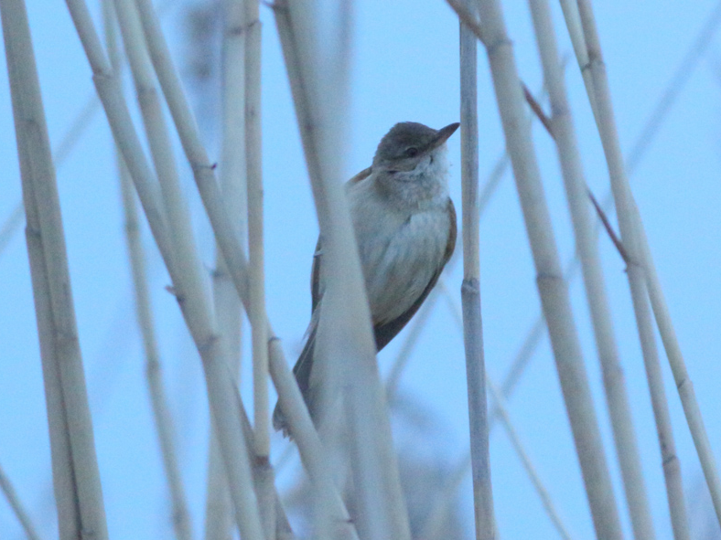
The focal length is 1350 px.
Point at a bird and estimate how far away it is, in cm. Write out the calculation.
Pixel: (391, 243)
Edges: (289, 436), (451, 124)
Size in the image = sqrt((451 - 289)^2 + (436 - 124)^2) = 352 px
Actual size: about 18.0 cm
Distance from the camera = focal length * actual size / size in the image = 1350 * 18.0 / 352 = 69.0 cm
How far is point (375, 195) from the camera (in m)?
0.695
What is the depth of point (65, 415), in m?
0.448
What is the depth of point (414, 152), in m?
0.695
